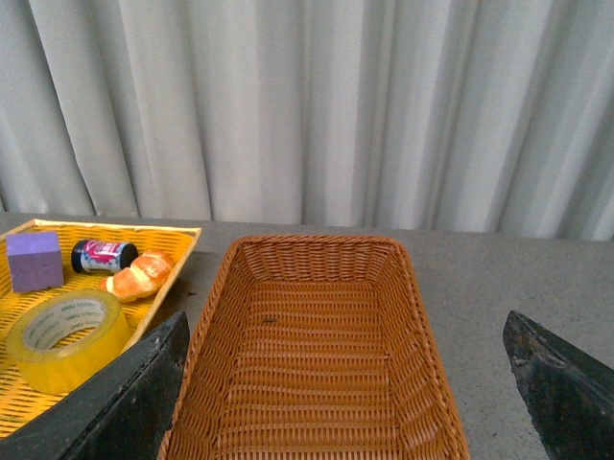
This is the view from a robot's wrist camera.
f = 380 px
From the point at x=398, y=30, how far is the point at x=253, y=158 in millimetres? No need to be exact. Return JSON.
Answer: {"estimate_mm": 307}
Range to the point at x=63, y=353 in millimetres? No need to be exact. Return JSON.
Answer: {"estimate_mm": 376}
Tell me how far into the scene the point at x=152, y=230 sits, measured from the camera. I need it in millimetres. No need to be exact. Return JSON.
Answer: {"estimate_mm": 585}
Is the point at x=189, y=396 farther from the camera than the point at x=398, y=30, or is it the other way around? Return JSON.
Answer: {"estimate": "point at x=398, y=30"}
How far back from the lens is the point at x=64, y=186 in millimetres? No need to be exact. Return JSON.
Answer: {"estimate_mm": 709}
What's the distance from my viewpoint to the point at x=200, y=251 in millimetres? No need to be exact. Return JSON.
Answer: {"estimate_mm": 644}
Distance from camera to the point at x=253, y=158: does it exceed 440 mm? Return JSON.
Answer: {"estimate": true}
